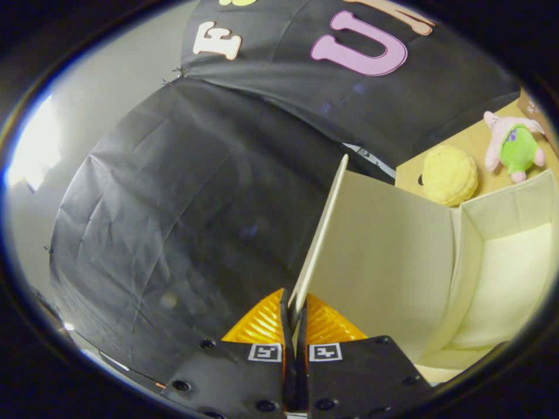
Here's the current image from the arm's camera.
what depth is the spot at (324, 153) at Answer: Around 0.730 meters.
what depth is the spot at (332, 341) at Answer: Around 0.070 meters.
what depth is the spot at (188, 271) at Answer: Around 0.537 meters.
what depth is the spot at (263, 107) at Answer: Around 0.716 meters.
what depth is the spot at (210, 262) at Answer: Around 0.558 meters.
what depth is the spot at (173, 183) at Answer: Around 0.599 meters.
